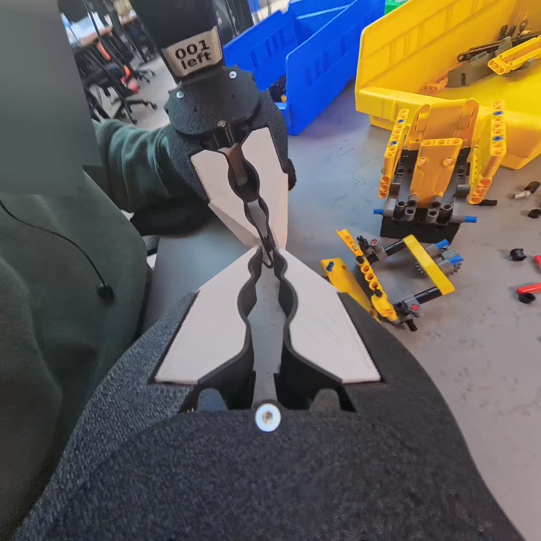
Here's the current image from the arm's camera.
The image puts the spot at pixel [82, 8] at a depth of 3083 millimeters.
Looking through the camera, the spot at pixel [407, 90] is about 325 millimeters away.
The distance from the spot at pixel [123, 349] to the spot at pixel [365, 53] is 417 millimeters.
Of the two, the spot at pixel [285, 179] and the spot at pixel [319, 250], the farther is the spot at pixel [319, 250].
